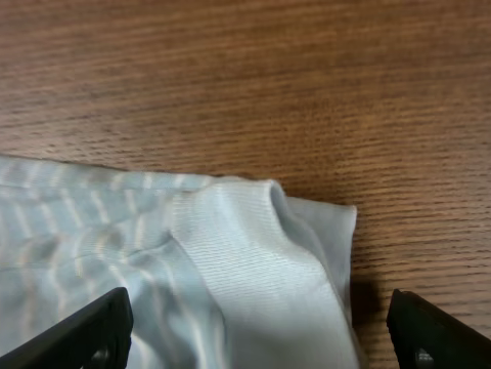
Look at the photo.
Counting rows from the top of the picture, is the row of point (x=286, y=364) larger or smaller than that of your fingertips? The row number is larger for point (x=286, y=364).
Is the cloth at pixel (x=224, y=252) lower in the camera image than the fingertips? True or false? False.
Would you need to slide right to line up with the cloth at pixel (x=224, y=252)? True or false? False.
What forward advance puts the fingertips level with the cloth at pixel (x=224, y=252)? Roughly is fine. 0.01 m in the pointing direction.
